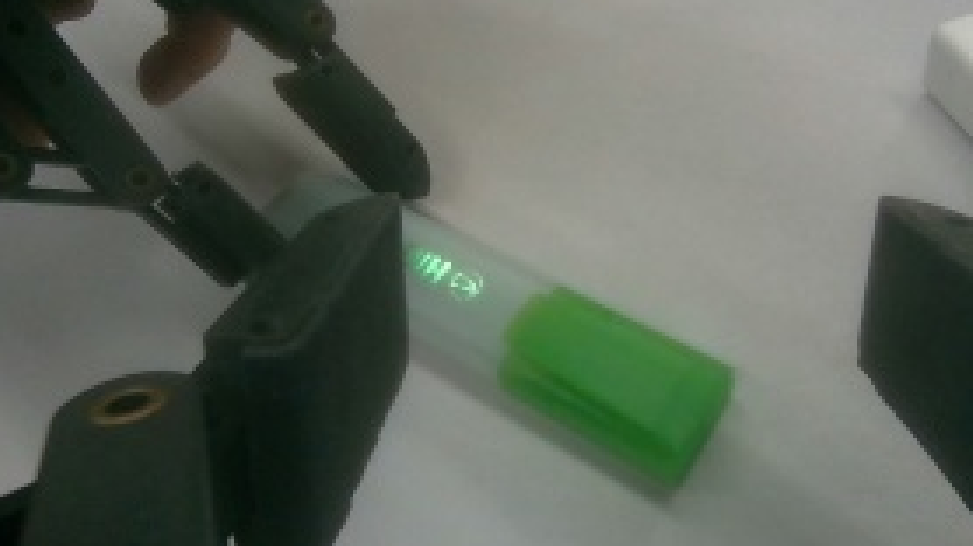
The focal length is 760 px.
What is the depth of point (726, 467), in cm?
14.0
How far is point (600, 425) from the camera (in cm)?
13.9
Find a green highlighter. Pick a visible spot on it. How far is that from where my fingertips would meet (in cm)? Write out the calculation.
Where the fingertips would meet: at (626, 237), depth ≈ 11.2 cm
Green highlighter: at (600, 372), depth ≈ 14.1 cm
Ahead = object depth - fingertip depth = 14.1 - 11.2 = 2.9 cm
Right of the fingertips ≈ -0.2 cm
Down from the fingertips ≈ 2.7 cm
Total distance = √(ahead² + right² + down²) = √(2.9² + (-0.2)² + 2.7²) = 4.0 cm
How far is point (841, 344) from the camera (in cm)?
15.1
